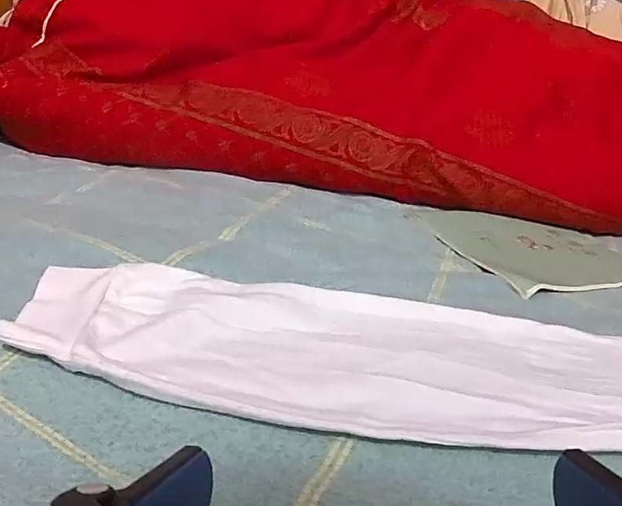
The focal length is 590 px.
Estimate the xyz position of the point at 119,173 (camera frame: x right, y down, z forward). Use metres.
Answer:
(-0.181, -0.077, 0.536)

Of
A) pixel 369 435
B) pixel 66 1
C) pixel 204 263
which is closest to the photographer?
pixel 369 435

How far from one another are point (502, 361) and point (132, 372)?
188 millimetres

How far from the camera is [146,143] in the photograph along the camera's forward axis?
54.7 centimetres

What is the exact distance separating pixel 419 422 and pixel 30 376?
176 millimetres

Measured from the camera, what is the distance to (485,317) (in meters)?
0.336

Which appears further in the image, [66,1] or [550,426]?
[66,1]

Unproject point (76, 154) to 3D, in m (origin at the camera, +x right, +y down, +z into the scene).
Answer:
(-0.242, -0.105, 0.570)

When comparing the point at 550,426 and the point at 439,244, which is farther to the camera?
the point at 439,244

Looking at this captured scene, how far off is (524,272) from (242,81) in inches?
12.74

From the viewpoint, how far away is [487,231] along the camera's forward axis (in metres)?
0.510

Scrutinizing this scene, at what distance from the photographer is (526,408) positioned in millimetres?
259

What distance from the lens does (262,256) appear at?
39.9cm

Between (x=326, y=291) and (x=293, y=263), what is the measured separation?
0.064 metres

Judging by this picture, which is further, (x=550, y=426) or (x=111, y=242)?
(x=111, y=242)

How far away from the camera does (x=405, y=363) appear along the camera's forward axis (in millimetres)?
290

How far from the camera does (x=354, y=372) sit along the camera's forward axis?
276 millimetres

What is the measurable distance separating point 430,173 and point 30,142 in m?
0.424

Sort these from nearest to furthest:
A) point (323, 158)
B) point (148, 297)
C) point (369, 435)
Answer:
point (369, 435)
point (148, 297)
point (323, 158)

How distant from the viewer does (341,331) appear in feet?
1.026

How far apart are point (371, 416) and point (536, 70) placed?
0.539 m

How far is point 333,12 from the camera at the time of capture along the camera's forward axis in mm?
706

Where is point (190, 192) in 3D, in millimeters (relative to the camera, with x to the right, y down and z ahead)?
(-105, -53, 503)
